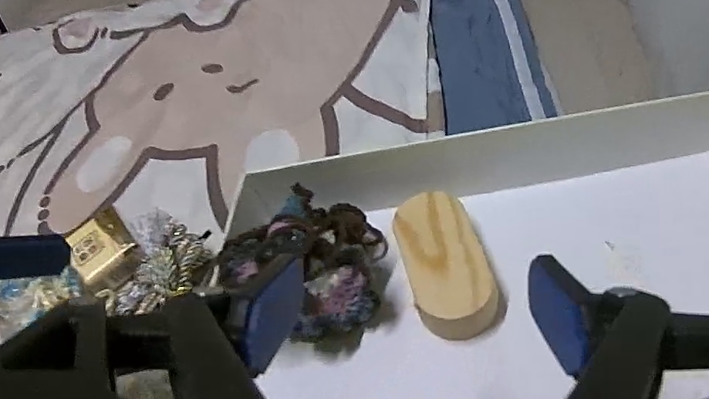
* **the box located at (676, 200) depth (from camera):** 13.0 inches
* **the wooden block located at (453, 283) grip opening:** 1.7 inches
